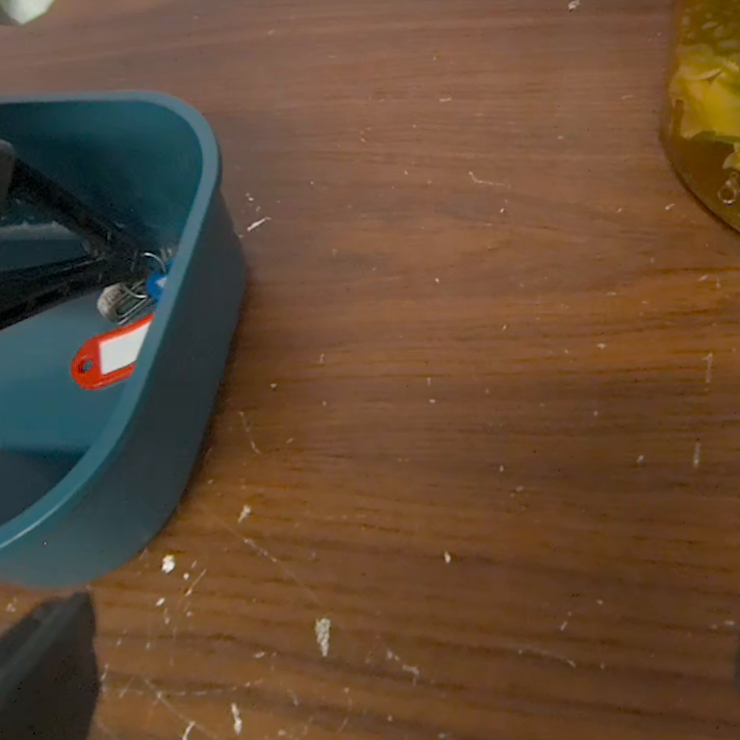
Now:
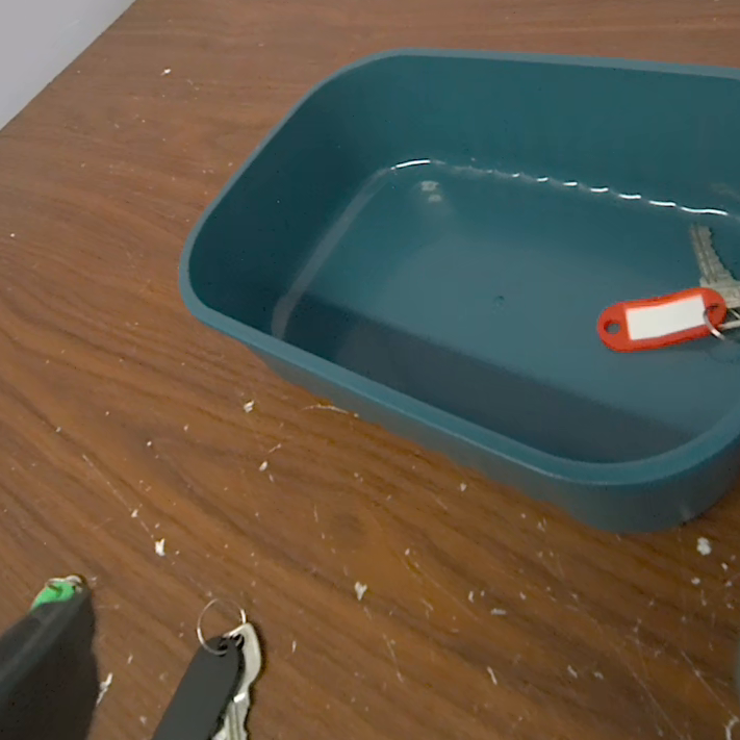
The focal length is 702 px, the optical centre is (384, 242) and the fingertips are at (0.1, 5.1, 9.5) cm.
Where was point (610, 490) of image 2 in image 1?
[22, 546]
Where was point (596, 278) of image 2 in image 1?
[70, 320]
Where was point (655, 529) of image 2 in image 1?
[119, 564]
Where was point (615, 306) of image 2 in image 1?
[89, 343]
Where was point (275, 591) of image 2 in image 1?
out of view
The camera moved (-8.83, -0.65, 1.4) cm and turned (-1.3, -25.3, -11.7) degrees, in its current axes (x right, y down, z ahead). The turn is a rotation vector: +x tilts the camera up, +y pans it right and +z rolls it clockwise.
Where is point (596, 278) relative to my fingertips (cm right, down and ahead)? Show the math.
Same point in image 1: (70, 320)
Lens distortion: small
With the camera's turn undone = (70, 320) rotated by (1.3, 25.3, 11.7) degrees = (390, 268)
Parallax in x = 390 - 596 = -206 px
Pixels from centre = 390 - 384 = 6 px
Depth = (focal length · move right - pixels from centre · move ahead) / parallax = (702 · (-8.83) - 6 · 1.4) / (-206) = (-6198.66 - 8.4) / (-206) = -6207.06 / (-206) = 30.1 cm
Right of the camera = (x - centre x) · depth / focal length = (596 - 384) · 30.1 / 702 = 9.1 cm
Down from the camera = (y - centre y) · depth / focal length = (278 - 242) · 30.1 / 702 = 1.5 cm
Offset = (right, down, depth) - fingertips = (9.1, 1.5, 30.1) - (0.1, 5.1, 9.5) = (9.0, -3.6, 20.6) cm
Between the fingers? no
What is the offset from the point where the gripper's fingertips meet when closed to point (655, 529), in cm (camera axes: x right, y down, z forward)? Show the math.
Same point in image 1: (119, 564)
Lens distortion: small
With the camera's turn undone = (119, 564) rotated by (1.3, 25.3, 11.7) degrees = (387, 496)
Parallax in x = 387 - 655 = -268 px
Pixels from centre = 387 - 384 = 3 px
Depth = (focal length · move right - pixels from centre · move ahead) / parallax = (702 · (-8.83) - 3 · 1.4) / (-268) = (-6198.66 - 4.2) / (-268) = -6202.86 / (-268) = 23.1 cm
Right of the camera ≈ 8.9 cm
Down from the camera ≈ 8.8 cm
Offset = (right, down, depth) - fingertips = (8.9, 8.8, 23.1) - (0.1, 5.1, 9.5) = (8.8, 3.7, 13.6) cm
Between the fingers? no
